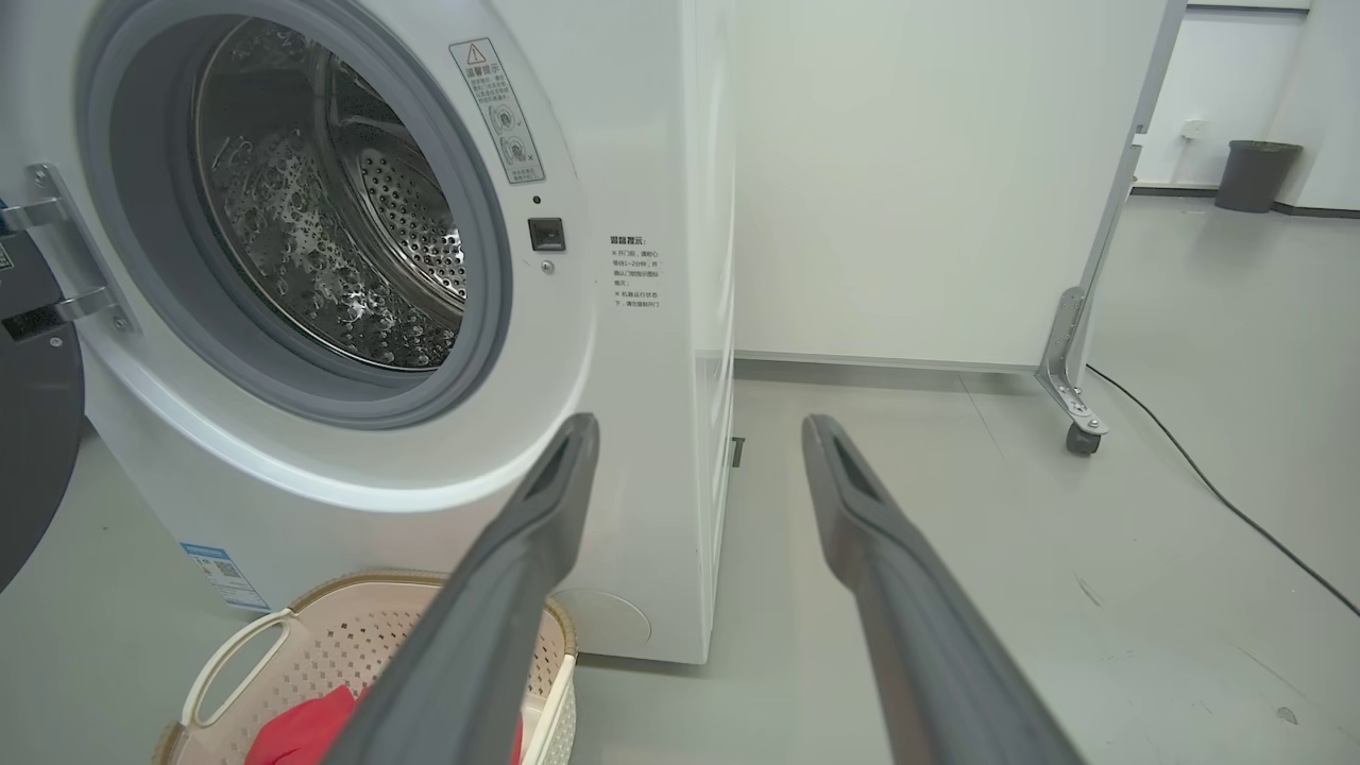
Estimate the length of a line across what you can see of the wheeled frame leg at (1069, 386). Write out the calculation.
Physical size ≈ 23.8 cm
Opposite edges: (1057, 309), (1080, 454)
Size in the image = √((1080 - 1057)² + (454 - 309)²) = 147 px
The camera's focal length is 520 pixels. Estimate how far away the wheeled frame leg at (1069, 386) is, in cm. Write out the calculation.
Distance = focal length · physical size / size in the image = 520 · 23.8 / 147 = 84.2 cm
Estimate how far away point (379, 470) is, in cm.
44.3
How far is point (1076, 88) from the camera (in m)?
0.671
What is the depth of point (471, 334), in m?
0.354
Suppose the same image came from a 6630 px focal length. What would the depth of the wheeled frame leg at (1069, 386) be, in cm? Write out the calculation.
Distance = focal length · physical size / size in the image = 6630 · 23.8 / 147 = 1073.4 cm
